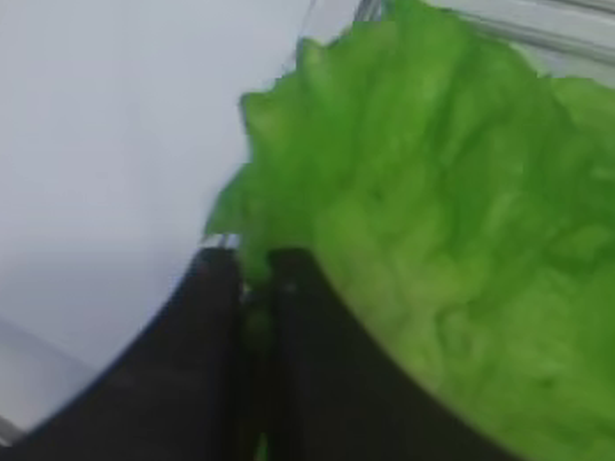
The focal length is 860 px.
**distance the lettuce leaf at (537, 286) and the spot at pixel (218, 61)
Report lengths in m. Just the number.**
0.116

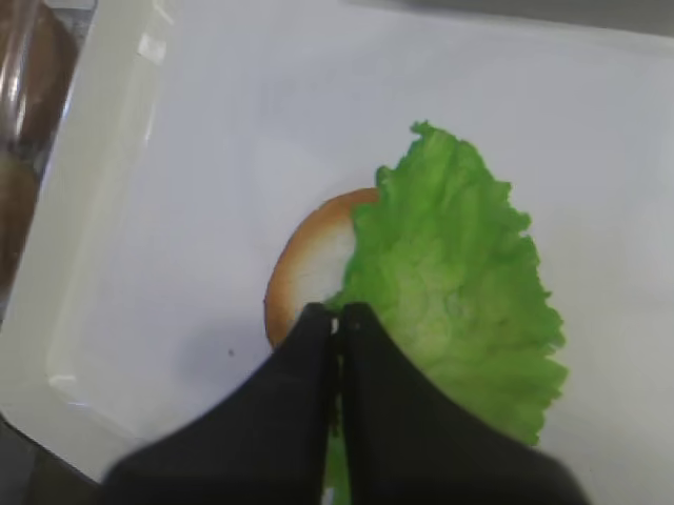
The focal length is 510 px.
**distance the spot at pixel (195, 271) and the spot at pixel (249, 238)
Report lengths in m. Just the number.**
0.033

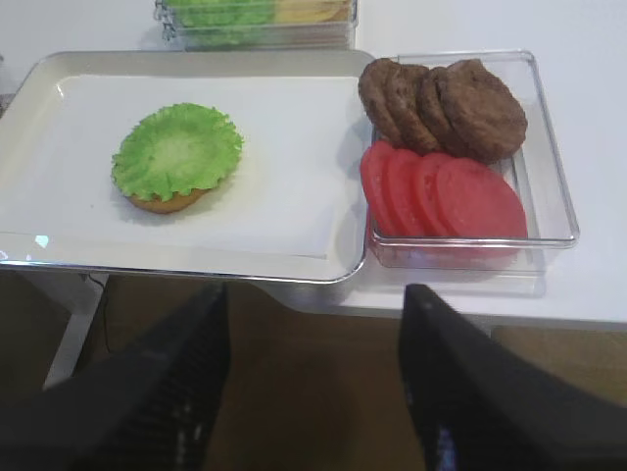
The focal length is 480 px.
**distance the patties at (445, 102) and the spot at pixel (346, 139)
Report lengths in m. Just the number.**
0.103

